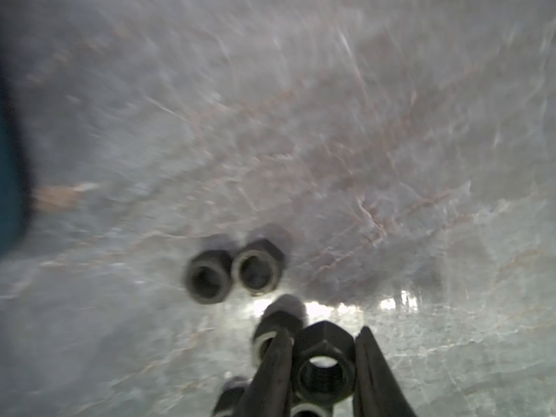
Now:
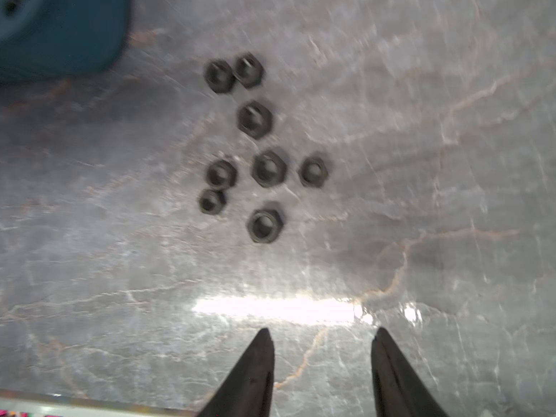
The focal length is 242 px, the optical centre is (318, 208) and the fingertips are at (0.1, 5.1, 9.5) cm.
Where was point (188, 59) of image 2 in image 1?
[151, 236]
